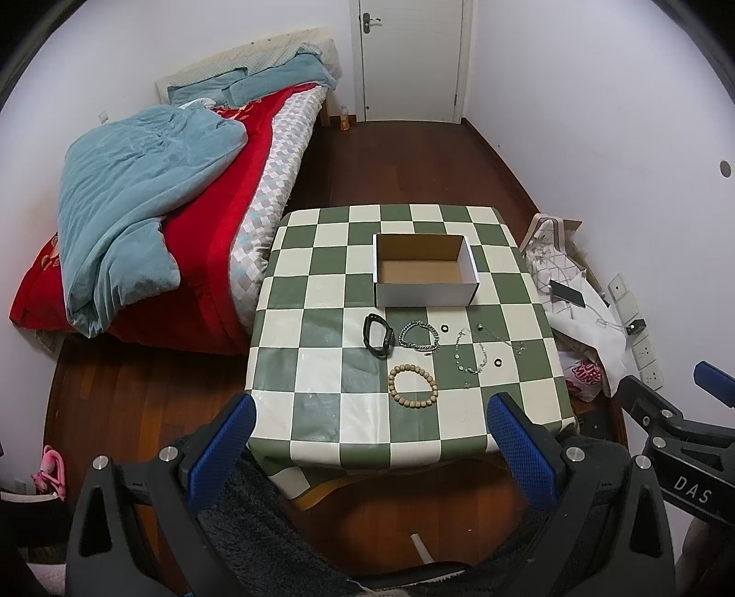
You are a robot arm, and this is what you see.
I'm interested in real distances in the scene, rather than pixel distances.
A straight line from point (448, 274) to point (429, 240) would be 7.7 centimetres long.
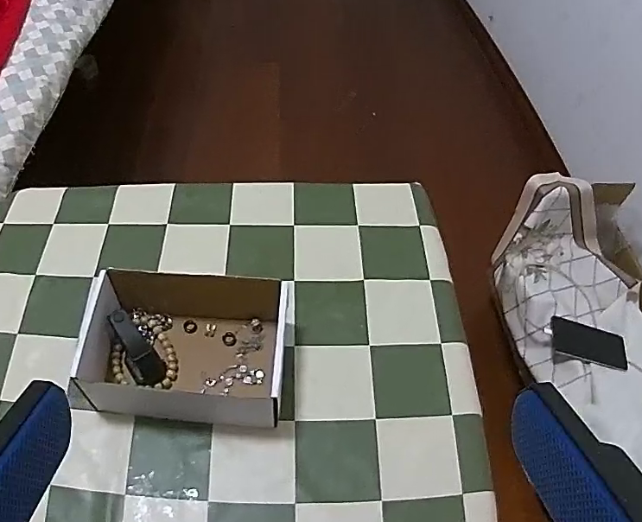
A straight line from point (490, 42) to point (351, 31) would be 49.2 centimetres long.
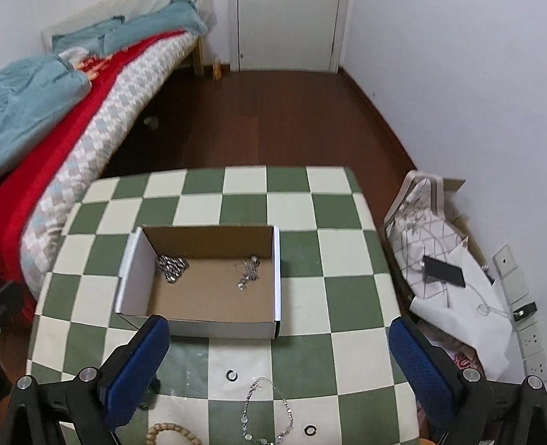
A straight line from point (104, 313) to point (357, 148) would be 130.1 centimetres long.
